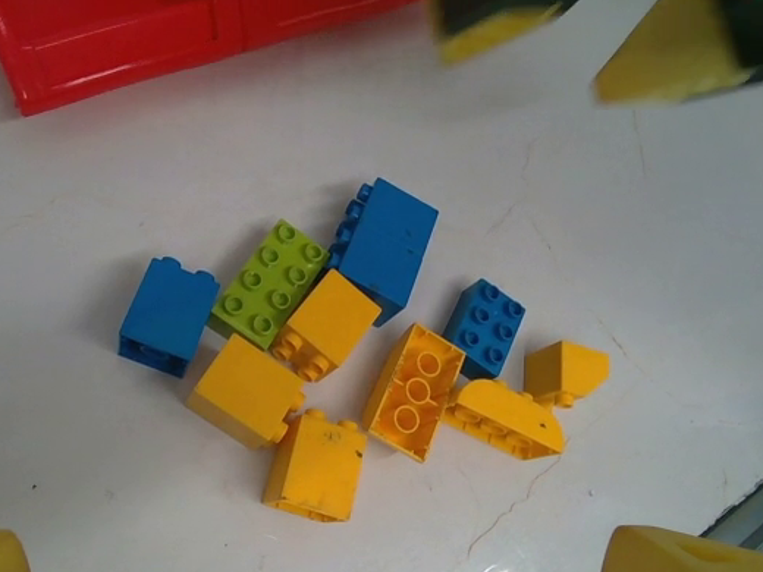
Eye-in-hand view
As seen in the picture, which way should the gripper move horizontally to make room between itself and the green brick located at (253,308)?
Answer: right
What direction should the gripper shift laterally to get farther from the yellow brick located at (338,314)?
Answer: left
